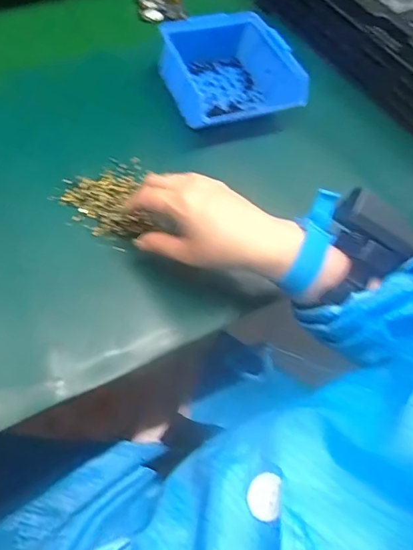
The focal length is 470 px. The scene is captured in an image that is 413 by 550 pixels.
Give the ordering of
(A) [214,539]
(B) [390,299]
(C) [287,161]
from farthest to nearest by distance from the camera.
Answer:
(C) [287,161] > (B) [390,299] > (A) [214,539]

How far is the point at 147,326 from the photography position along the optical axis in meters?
0.402

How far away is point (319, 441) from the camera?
27.8 centimetres

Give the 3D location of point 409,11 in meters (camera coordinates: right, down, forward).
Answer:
(0.238, -0.316, 0.557)

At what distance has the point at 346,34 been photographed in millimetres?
557

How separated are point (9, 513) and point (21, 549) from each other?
4.1cm

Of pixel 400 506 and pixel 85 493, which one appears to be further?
pixel 85 493

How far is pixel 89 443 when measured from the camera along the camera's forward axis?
53.3 centimetres

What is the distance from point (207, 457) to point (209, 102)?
369mm

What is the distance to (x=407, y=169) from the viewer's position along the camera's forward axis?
1.782ft

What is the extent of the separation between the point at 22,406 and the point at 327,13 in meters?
0.547

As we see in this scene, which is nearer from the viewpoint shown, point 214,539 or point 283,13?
point 214,539

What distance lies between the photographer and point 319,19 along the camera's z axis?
0.577 metres

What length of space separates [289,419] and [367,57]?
44.4 centimetres

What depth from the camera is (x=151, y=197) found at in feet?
1.211

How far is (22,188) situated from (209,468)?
11.87 inches

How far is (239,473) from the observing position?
27.5 cm

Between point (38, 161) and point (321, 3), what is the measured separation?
0.401 meters

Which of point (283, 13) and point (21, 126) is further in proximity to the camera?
point (283, 13)

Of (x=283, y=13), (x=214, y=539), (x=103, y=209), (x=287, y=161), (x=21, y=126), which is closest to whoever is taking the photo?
(x=214, y=539)

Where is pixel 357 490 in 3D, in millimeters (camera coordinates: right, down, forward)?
(64, 92, 259)

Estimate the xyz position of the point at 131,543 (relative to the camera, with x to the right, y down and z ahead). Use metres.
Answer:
(-0.041, 0.128, 0.267)

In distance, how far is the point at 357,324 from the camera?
1.203 feet
